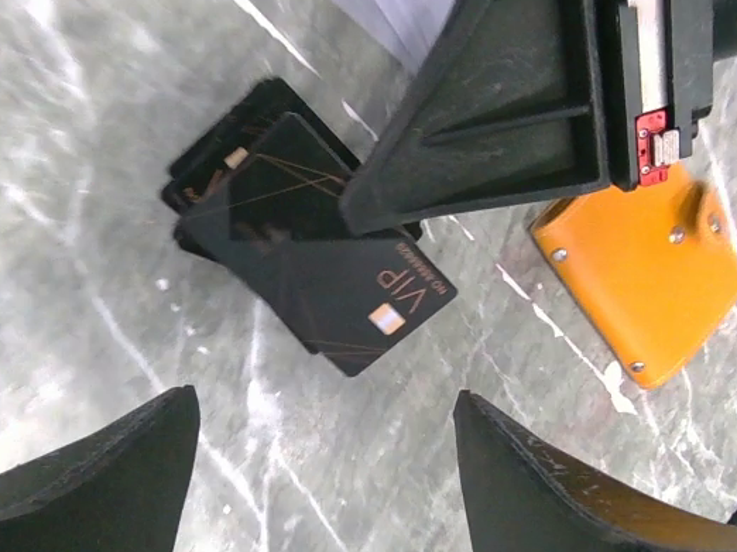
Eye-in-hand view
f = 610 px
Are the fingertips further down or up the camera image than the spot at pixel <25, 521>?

The fingertips are further up in the camera image.

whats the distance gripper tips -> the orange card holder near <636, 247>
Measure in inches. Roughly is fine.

Looks like 8 in.

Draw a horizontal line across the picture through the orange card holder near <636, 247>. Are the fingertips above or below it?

In the picture, the fingertips are below the orange card holder near <636, 247>.

